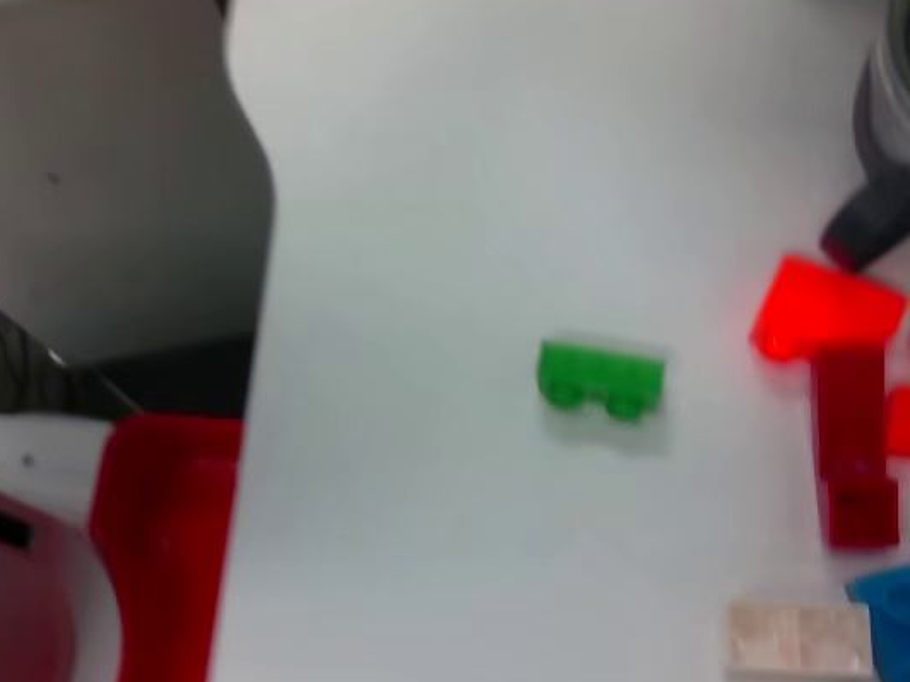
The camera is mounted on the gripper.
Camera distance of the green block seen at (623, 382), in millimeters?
The green block seen at (623, 382) sits about 268 millimeters away.
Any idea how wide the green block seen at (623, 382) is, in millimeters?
Approximately 14 millimeters.
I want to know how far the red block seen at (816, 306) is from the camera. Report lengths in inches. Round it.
10 inches from the camera.
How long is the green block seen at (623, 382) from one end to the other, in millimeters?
32 millimeters, roughly.
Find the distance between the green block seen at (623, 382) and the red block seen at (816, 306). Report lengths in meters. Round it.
Approximately 0.05 meters.
